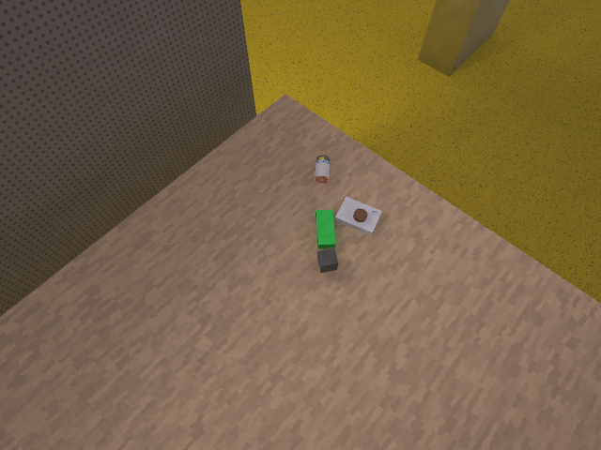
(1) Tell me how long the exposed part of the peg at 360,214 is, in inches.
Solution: 0.4
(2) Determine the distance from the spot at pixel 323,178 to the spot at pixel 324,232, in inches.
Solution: 5.5
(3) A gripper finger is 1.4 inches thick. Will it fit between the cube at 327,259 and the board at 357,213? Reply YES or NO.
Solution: YES
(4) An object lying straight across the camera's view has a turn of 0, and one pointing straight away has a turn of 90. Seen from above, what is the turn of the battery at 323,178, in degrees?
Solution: 85
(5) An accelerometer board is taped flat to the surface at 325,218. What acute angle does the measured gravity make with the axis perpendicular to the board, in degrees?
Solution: 0
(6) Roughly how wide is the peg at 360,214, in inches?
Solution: 1.2
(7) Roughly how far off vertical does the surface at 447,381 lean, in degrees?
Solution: 90
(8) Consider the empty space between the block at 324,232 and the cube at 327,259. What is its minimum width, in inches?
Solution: 0.7
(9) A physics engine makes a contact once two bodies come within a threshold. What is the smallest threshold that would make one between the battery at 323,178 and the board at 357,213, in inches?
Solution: 2.3
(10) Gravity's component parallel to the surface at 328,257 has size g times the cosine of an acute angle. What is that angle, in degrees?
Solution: 90
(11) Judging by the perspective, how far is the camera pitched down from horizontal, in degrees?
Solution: 62
